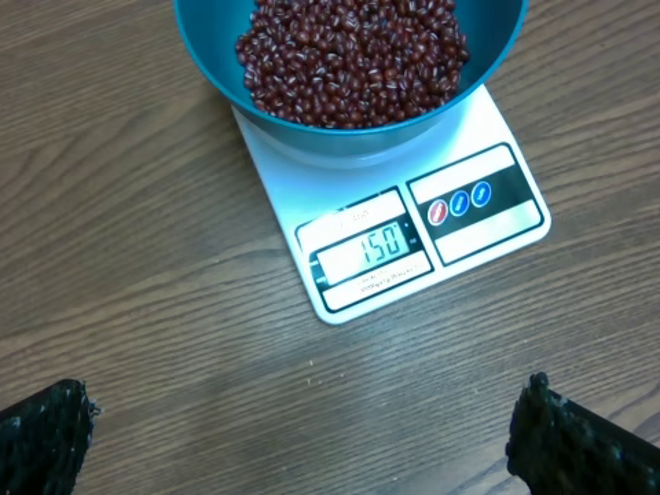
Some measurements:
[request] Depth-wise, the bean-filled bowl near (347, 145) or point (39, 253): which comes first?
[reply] bean-filled bowl near (347, 145)
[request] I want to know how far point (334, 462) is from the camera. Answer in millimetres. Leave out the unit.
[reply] 258
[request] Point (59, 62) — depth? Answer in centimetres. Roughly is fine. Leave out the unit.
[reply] 32
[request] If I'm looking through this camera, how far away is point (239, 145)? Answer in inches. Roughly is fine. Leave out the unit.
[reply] 12
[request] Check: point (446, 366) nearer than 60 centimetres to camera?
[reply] Yes
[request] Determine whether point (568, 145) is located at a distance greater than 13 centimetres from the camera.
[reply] Yes
